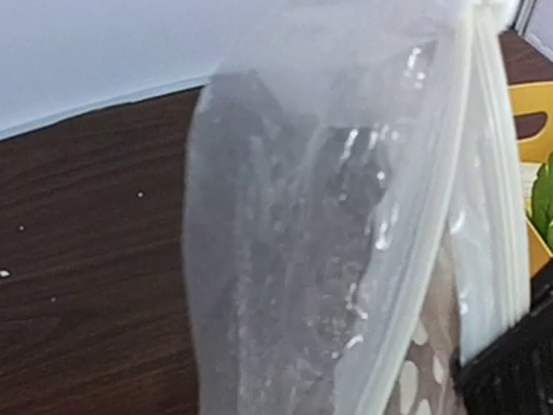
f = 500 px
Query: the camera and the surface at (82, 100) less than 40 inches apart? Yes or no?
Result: Yes
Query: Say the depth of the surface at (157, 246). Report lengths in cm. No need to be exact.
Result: ~40 centimeters
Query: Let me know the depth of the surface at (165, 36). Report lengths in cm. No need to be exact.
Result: ~51 centimeters
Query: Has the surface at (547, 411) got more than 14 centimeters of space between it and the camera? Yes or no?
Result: No
